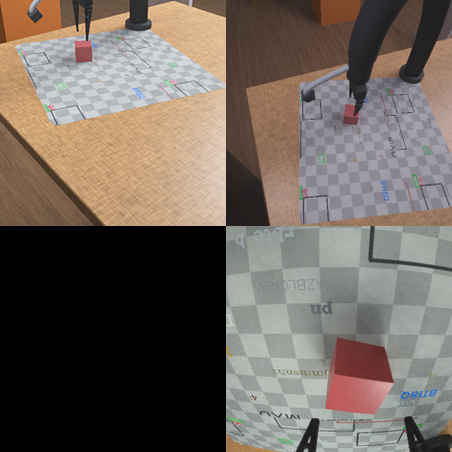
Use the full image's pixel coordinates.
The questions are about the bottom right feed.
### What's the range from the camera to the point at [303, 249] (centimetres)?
11.6

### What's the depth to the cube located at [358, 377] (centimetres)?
12.2

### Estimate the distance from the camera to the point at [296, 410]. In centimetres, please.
22.7

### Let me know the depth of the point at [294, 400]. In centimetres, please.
21.3

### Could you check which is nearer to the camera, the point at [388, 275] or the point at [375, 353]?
point at [388, 275]

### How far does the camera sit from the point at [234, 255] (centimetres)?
11.7

